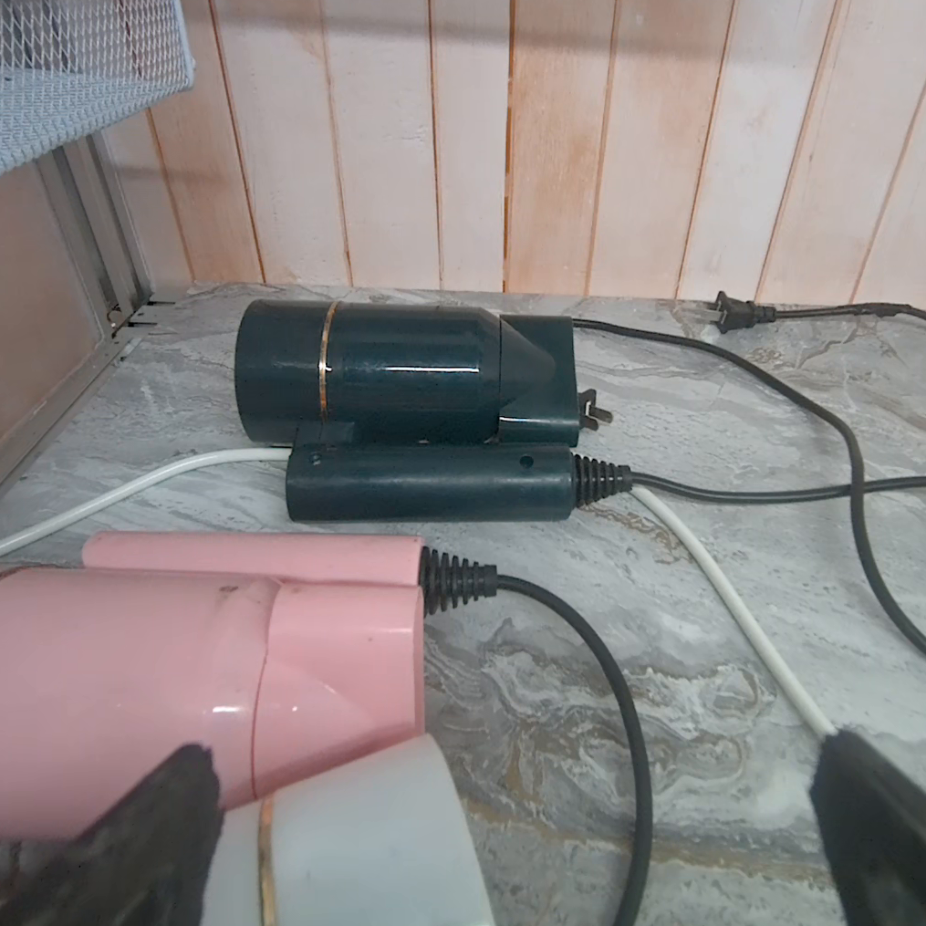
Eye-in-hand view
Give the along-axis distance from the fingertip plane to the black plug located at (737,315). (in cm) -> 32.9
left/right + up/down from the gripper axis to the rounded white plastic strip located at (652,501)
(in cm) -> right 6.2, down 7.2
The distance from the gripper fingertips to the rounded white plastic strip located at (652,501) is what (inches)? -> 7.8
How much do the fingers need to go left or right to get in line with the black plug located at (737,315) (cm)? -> right 14.6
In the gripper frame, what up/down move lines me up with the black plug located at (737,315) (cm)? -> down 4.0
